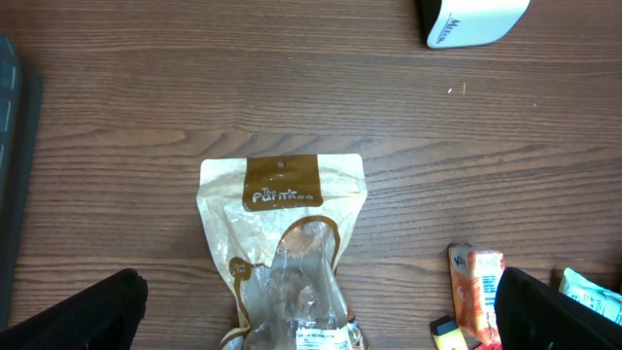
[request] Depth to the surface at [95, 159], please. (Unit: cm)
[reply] 30.0 centimetres
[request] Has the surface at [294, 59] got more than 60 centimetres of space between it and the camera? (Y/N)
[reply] N
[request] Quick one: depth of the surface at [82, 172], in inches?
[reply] 11.7 inches
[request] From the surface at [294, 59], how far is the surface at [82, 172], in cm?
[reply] 23.5 centimetres
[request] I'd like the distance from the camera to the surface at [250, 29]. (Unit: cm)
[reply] 33.2 centimetres
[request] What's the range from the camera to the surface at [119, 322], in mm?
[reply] 83 millimetres
